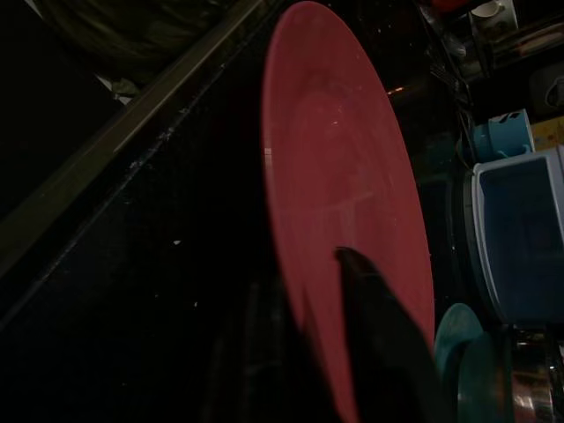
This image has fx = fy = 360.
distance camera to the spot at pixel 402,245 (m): 0.232
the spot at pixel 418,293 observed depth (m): 0.226
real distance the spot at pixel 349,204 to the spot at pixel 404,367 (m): 0.129
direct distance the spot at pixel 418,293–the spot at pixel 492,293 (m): 0.298
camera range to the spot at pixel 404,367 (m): 0.067
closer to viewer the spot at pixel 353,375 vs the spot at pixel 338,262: spot at pixel 353,375
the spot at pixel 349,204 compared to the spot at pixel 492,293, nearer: spot at pixel 349,204
